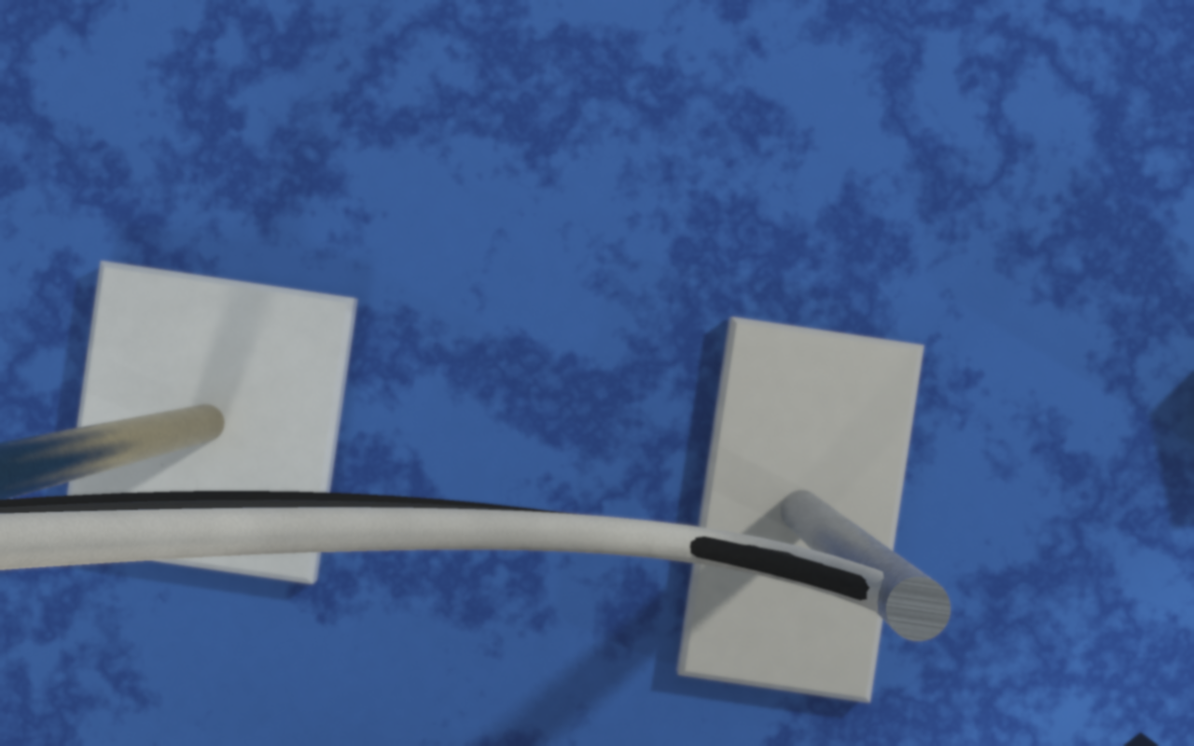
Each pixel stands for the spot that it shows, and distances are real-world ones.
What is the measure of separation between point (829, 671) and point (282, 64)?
0.941ft

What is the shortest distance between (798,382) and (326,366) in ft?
0.536

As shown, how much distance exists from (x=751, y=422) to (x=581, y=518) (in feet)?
0.652

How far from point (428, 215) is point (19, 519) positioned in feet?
1.205

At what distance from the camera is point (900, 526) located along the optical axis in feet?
2.289

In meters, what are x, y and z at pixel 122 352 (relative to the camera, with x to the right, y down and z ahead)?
(-0.164, -0.007, 0.680)

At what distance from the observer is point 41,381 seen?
69.6 centimetres

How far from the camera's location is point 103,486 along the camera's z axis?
681 millimetres

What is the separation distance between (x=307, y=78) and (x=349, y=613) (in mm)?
190

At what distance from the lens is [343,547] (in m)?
0.425

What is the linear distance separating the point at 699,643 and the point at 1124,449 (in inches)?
6.55

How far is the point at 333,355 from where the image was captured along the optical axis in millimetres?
681

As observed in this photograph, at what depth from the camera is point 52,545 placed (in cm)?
34.4

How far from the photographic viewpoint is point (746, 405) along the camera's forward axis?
68.2 cm

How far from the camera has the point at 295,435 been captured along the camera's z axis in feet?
2.235

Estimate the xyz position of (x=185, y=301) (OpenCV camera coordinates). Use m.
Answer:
(-0.142, -0.025, 0.680)

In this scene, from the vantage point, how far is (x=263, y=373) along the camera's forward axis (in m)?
0.681

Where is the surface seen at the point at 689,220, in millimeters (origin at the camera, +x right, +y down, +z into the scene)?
(33, -54, 695)
